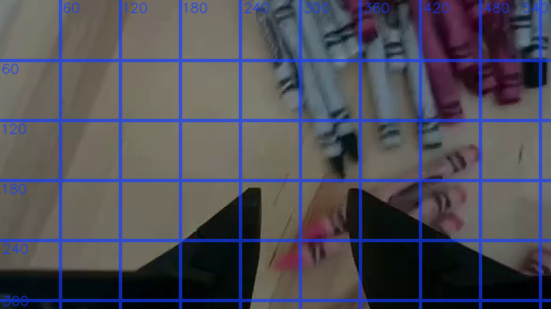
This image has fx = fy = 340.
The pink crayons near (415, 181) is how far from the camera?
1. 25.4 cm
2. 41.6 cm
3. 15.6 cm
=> 3.
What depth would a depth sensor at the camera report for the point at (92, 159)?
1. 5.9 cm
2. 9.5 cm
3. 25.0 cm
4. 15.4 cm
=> 4.
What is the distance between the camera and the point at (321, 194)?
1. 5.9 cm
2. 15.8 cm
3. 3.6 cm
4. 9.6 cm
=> 2.
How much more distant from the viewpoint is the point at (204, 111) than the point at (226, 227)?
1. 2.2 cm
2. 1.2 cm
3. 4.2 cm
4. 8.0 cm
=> 4.
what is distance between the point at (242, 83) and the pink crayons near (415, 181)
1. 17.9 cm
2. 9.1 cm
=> 2.
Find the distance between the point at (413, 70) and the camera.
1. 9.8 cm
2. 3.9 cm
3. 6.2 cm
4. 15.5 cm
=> 4.
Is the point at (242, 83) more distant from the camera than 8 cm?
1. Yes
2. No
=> 1.
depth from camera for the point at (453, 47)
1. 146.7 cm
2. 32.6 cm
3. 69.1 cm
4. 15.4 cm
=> 4.
